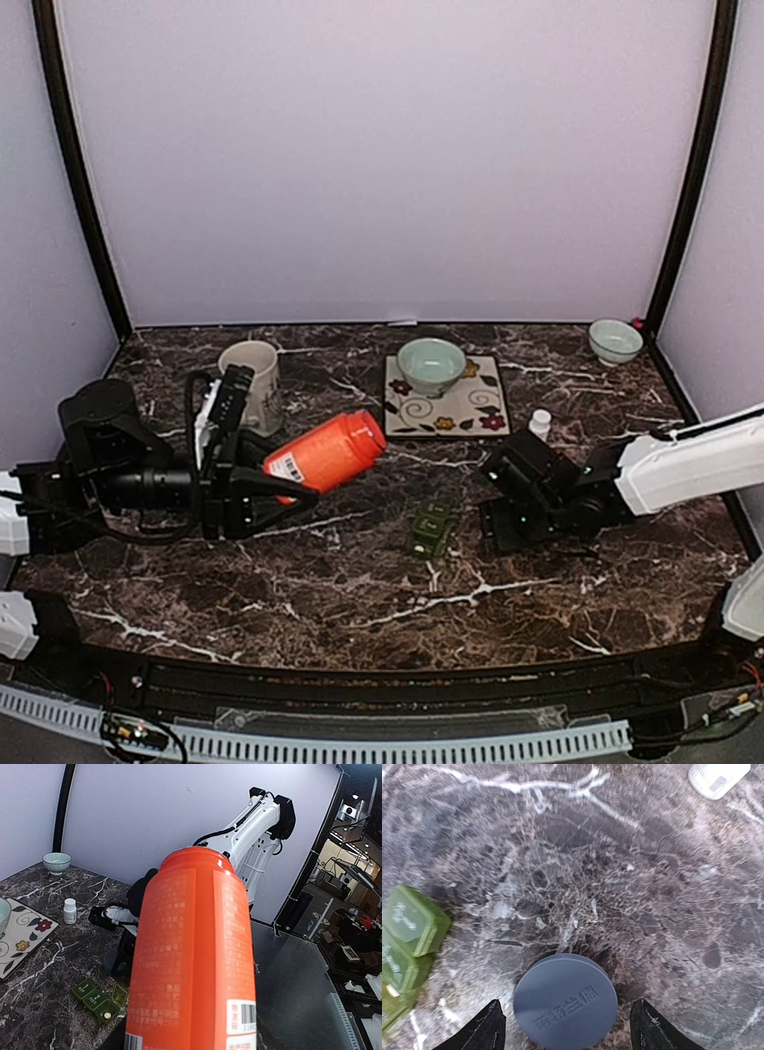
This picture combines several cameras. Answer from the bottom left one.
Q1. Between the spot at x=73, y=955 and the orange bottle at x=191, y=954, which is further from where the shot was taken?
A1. spot at x=73, y=955

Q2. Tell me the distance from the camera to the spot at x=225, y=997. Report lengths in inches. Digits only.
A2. 2.2

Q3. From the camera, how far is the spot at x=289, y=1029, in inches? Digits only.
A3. 14.9

